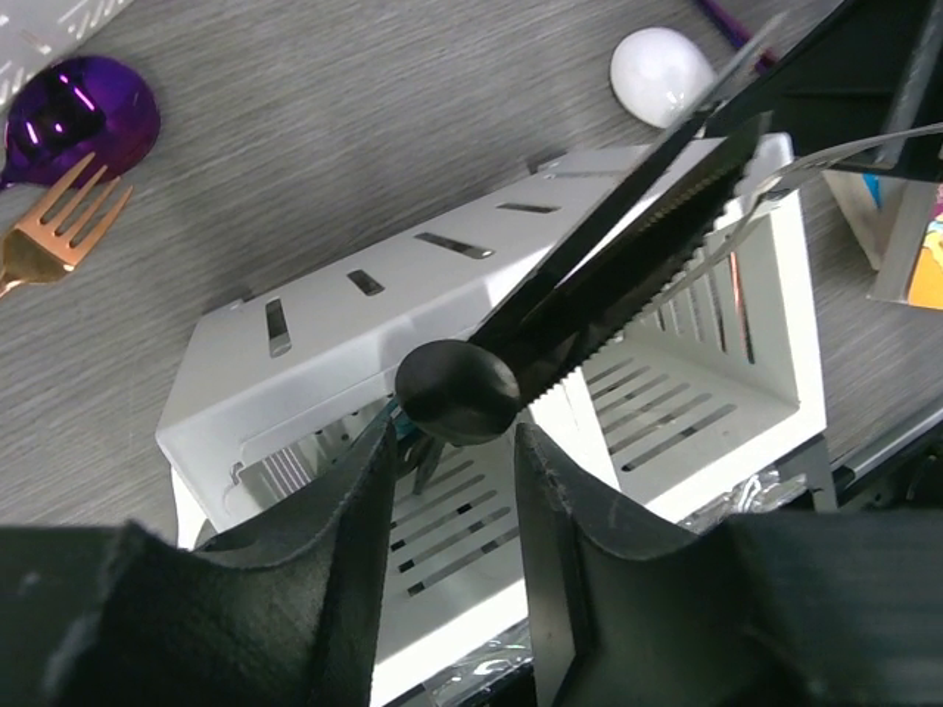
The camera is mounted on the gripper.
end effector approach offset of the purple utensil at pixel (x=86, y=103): 4.2 in
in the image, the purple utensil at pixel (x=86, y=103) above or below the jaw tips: Above
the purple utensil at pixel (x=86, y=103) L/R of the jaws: Left
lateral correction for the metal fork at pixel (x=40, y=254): Left by 6.2 in
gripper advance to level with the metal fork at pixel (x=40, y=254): 3.4 in
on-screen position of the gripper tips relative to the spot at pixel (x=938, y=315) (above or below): Below
